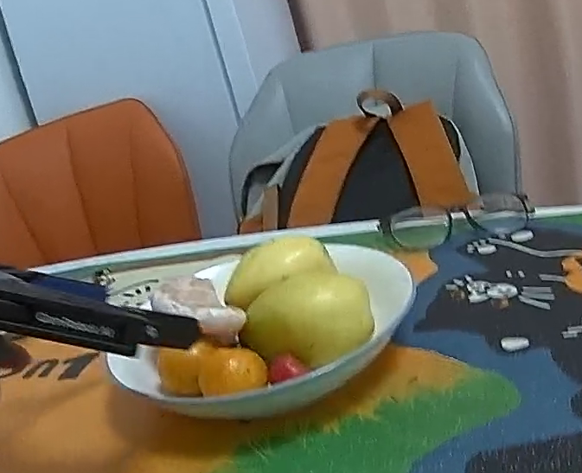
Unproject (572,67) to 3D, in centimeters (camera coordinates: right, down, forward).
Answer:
(69.3, -43.9, 146.2)

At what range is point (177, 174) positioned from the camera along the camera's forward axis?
4.014ft

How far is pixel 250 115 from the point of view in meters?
1.07

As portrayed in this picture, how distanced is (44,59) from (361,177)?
850 mm

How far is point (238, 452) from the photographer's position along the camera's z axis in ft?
1.12

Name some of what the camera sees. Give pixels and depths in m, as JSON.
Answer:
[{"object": "bowl", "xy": [391, 313], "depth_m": 0.375}]

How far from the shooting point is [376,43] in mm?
1057

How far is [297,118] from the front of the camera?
1057mm

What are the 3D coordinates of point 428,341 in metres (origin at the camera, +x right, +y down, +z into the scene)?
(0.089, 0.066, 0.407)

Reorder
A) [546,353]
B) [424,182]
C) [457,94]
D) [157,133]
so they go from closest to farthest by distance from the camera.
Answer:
[546,353]
[424,182]
[457,94]
[157,133]

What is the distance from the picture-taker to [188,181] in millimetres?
1237

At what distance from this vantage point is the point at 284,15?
5.138 feet

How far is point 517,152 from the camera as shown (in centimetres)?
87.1

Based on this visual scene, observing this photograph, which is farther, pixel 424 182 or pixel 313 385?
pixel 424 182

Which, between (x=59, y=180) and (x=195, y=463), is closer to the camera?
(x=195, y=463)

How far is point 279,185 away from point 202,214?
1.306 ft

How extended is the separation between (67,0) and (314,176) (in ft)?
2.49

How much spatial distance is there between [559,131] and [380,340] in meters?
1.38
